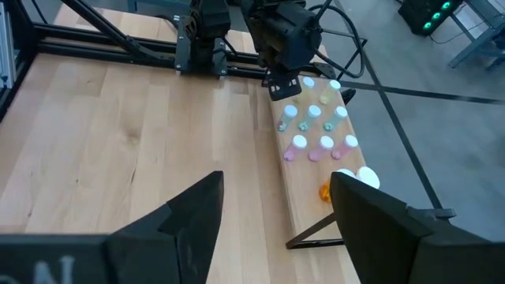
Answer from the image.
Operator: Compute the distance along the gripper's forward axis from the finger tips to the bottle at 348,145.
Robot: Looks like 37.0cm.
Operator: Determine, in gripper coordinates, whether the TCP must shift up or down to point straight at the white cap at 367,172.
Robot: The gripper should go down.
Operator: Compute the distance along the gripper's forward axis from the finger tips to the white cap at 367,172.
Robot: Looks like 31.5cm.
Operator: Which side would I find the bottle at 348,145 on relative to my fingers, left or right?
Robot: The answer is right.
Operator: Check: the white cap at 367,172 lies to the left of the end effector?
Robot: No.
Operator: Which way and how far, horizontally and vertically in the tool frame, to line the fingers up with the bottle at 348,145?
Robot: It's 17.8cm right and 13.0cm down.
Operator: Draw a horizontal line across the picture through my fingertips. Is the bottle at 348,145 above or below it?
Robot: The bottle at 348,145 appears above the fingertips in the picture.
